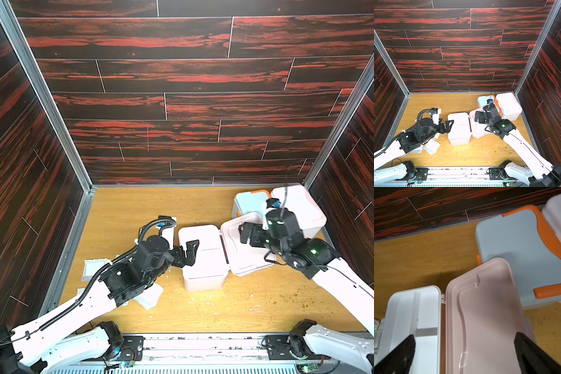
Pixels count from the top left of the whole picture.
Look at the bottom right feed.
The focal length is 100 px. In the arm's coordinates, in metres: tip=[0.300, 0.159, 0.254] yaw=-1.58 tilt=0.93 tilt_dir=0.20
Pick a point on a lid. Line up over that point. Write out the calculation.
Lid: pixel (482, 316)
Spot straight below the gripper: (479, 336)
Gap right in the picture: about 0.007 m
Gap up in the picture: about 0.031 m
Picture right, in the arm's axes = (cos(yaw), sin(yaw)) = (cos(-1.58), sin(-1.58)) = (-0.009, -1.000)
Picture up, in the arm's axes = (-sin(yaw), cos(yaw)) = (1.000, -0.009)
Move = gap right * picture right + gap up * picture up = 0.007 * (-0.009, -1.000) + 0.031 * (1.000, -0.009) = (0.031, -0.007) m
Target = tip + move = (0.300, 0.159) + (0.031, -0.007) = (0.331, 0.152) m
Distance to move = sqrt(0.031^2 + (-0.007)^2) = 0.032 m
Lined up already (within 0.02 m)? 0.032 >= 0.02, so no
